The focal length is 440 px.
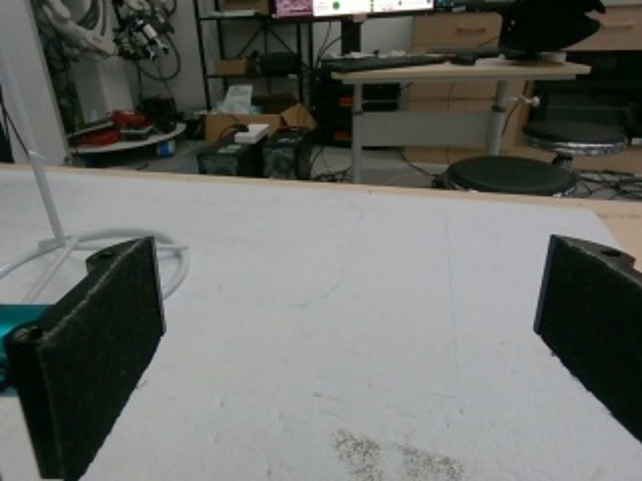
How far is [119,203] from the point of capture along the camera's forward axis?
0.416 m

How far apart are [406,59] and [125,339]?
158.9cm

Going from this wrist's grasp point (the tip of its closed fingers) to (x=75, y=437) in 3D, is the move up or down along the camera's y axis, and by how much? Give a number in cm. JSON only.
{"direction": "down", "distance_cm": 2.4}

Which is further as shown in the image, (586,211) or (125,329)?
(586,211)

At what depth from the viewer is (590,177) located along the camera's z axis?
2.434 metres

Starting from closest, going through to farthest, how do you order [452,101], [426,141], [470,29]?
[426,141]
[470,29]
[452,101]

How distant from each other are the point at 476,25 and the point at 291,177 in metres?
1.303

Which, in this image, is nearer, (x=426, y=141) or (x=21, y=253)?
(x=21, y=253)

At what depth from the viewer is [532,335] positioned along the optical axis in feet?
0.769

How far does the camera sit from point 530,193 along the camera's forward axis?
1048 millimetres

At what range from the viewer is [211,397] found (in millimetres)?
197

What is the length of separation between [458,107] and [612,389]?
2.611m

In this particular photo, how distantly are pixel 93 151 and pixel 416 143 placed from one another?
191.7cm

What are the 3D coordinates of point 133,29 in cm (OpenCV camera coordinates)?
(-117.4, -132.5, 266.4)

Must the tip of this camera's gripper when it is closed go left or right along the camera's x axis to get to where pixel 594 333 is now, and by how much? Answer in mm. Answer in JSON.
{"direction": "right", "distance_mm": 48}

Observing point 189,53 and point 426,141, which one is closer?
point 426,141

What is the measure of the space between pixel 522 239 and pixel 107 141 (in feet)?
9.332

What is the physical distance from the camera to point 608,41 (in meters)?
2.154

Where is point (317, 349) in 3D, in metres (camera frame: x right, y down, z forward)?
(-0.002, 0.057, 0.226)

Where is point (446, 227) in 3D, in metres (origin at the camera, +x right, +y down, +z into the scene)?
(0.101, -0.010, 0.356)

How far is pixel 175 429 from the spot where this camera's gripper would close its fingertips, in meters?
0.120

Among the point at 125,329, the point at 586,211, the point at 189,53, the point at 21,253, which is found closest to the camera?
the point at 125,329

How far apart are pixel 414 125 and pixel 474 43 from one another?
740 mm

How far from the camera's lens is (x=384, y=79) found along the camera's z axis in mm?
1380

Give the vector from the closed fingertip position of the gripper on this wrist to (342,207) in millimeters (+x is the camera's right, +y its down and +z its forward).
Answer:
(15, -36, 285)

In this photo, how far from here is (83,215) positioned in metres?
0.394

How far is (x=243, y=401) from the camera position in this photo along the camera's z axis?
19.5 centimetres
